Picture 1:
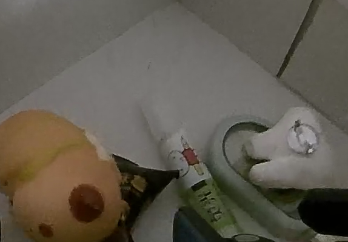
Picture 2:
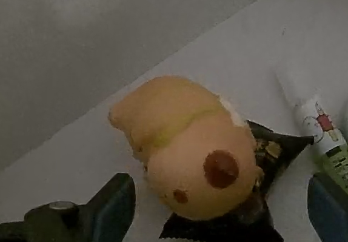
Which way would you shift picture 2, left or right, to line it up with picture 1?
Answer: left
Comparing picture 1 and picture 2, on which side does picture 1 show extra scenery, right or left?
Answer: right
